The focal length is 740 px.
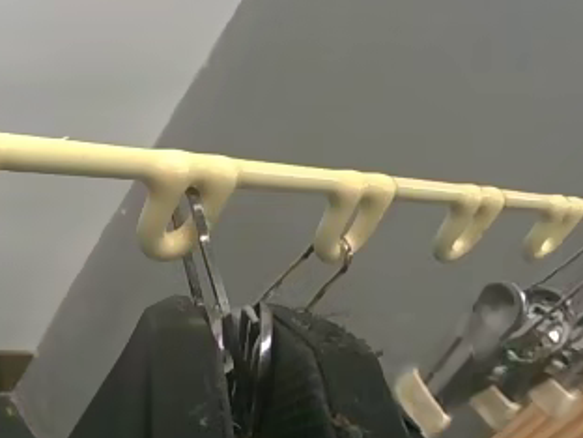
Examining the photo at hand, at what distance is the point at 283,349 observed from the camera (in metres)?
0.09

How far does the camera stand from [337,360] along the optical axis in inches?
3.18

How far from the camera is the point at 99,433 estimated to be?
0.07 m

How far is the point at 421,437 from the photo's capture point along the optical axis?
7.9 cm

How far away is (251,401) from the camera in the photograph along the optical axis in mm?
86
